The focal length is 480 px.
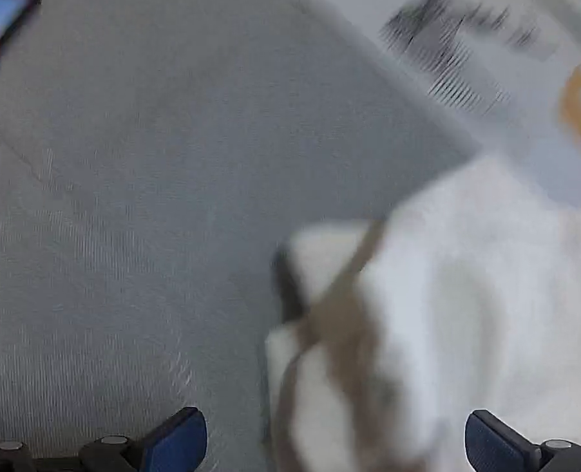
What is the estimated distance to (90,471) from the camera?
7.9 centimetres

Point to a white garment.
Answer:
(513, 309)

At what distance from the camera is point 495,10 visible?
38.0cm

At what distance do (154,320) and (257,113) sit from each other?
4.54 inches

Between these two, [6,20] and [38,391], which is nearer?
[38,391]

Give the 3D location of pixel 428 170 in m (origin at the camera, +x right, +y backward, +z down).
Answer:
(0.077, -0.267, -0.038)

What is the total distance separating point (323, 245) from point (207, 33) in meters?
0.136

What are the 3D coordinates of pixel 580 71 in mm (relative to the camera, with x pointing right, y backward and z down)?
(284, -405, -178)

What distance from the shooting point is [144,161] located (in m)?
0.210

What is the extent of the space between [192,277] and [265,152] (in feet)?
0.239

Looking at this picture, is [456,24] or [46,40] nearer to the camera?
[46,40]

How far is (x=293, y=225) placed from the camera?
0.733ft

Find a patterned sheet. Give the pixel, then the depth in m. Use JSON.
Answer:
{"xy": [480, 38], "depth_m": 0.349}

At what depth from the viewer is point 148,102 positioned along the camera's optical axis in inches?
8.75

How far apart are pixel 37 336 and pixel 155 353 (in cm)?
4.9

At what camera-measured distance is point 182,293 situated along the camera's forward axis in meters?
0.194

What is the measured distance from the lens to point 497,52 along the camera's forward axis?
0.351m

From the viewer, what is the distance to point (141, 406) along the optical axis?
6.74 inches

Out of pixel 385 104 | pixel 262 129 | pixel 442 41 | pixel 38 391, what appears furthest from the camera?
pixel 442 41
